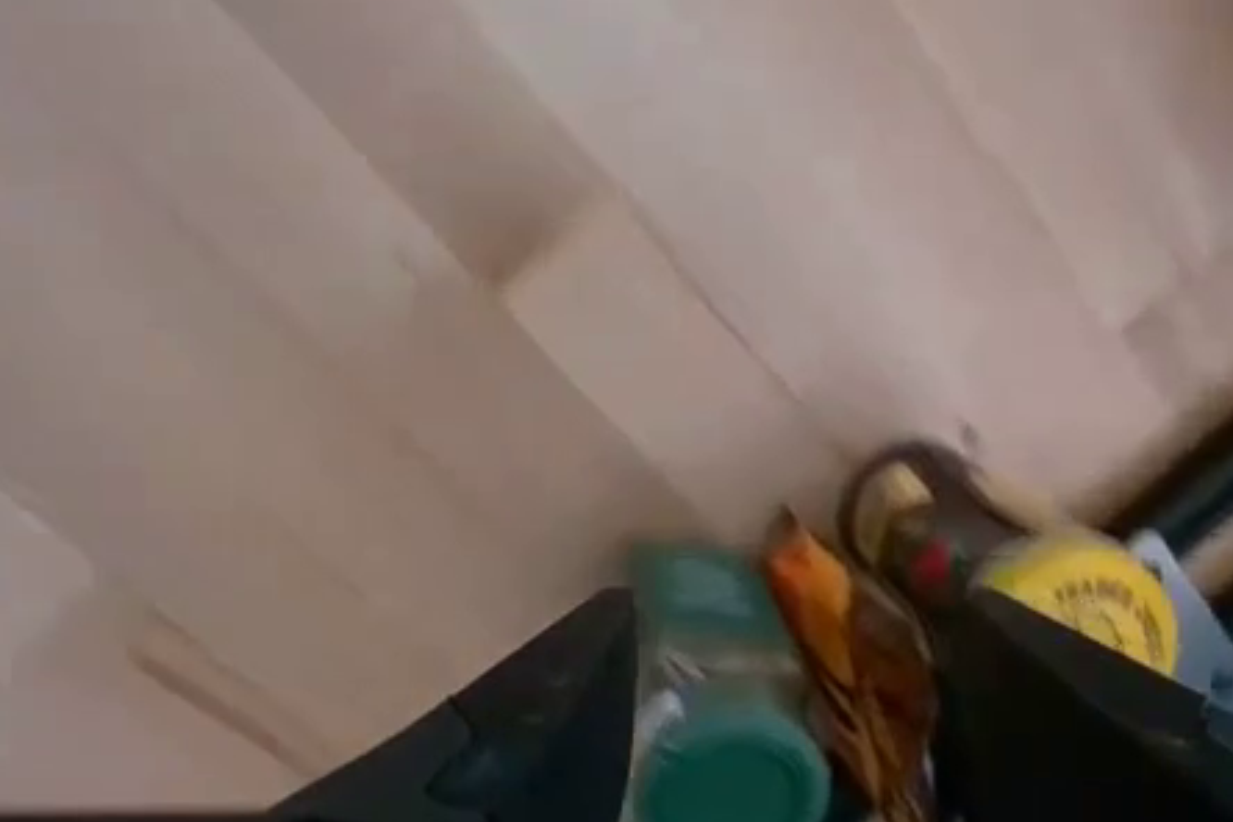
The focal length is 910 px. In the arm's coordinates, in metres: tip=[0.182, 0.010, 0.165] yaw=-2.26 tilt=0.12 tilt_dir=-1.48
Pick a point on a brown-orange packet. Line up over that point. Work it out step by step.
Brown-orange packet: at (859, 670)
Spot straight below the gripper: (706, 384)
Error right in the picture ≈ 0.032 m
Error up in the picture ≈ -0.059 m
Picture right, in the arm's axes = (cos(yaw), sin(yaw)) = (cos(-2.26), sin(-2.26)) = (-0.636, -0.772)
Picture up, in the arm's axes = (-sin(yaw), cos(yaw)) = (0.772, -0.636)
Move = error right × picture right + error up × picture up = 0.032 × (-0.636, -0.772) + (-0.059) × (0.772, -0.636) = (-0.066, 0.013) m
Goal = tip + move = (0.182, 0.010) + (-0.066, 0.013) = (0.116, 0.023) m
Distance to move = √((-0.066)² + 0.013²) = 0.067 m
Lined up before the move (within 0.02 m)? 0.067 ≥ 0.02, so no
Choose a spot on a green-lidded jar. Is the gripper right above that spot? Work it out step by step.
Green-lidded jar: at (728, 784)
Spot straight below the gripper: (706, 384)
Error right in the picture ≈ -0.002 m
Error up in the picture ≈ -0.072 m
Picture right, in the arm's axes = (cos(yaw), sin(yaw)) = (cos(-2.26), sin(-2.26)) = (-0.636, -0.772)
Picture up, in the arm's axes = (-sin(yaw), cos(yaw)) = (0.772, -0.636)
Move = error right × picture right + error up × picture up = -0.002 × (-0.636, -0.772) + (-0.072) × (0.772, -0.636) = (-0.054, 0.047) m
Goal = tip + move = (0.182, 0.010) + (-0.054, 0.047) = (0.128, 0.057) m
Distance to move = √((-0.054)² + 0.047²) = 0.072 m
Lined up (within 0.02 m)? 0.072 ≥ 0.02, so no
